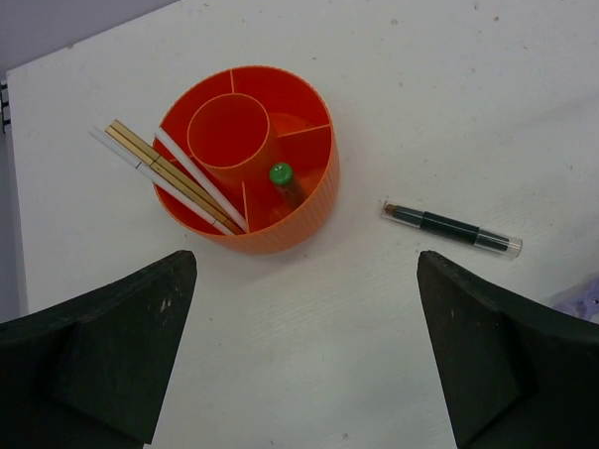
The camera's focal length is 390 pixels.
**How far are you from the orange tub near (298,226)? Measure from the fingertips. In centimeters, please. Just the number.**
14.2

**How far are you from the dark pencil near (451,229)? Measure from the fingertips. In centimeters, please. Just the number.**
22.4

